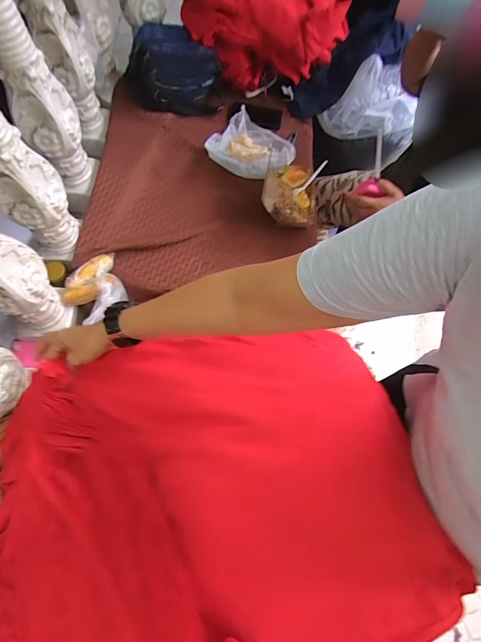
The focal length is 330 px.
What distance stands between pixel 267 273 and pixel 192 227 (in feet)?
1.906

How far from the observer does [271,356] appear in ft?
1.645

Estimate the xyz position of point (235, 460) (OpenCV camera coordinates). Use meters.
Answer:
(-0.008, 0.188, 0.437)

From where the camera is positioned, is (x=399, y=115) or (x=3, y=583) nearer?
(x=3, y=583)

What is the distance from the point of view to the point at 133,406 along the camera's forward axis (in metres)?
0.486

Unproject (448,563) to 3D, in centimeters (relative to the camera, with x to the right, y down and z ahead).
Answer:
(27.7, 32.6, 44.4)

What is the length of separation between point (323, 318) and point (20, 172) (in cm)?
62.2

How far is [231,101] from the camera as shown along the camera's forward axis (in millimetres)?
1035

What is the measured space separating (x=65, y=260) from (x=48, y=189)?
0.194 metres

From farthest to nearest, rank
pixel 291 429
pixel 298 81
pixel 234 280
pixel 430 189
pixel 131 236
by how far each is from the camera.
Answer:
1. pixel 298 81
2. pixel 131 236
3. pixel 291 429
4. pixel 234 280
5. pixel 430 189

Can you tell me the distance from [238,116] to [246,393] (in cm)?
86.6

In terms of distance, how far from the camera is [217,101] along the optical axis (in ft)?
3.287

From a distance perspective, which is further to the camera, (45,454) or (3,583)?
(3,583)

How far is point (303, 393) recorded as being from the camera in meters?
0.476

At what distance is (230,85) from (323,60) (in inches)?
11.25

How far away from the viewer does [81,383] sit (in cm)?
49.2

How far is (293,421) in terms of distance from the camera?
0.458 meters

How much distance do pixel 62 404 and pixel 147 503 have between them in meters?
0.197

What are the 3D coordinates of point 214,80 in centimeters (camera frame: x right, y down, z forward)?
(-8.0, -70.8, 99.7)

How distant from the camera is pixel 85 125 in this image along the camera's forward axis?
93.9 centimetres

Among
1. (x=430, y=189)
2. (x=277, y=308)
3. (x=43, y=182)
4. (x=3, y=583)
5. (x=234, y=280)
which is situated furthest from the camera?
(x=43, y=182)

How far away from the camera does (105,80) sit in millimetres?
1000

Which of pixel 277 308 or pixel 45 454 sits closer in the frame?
pixel 277 308
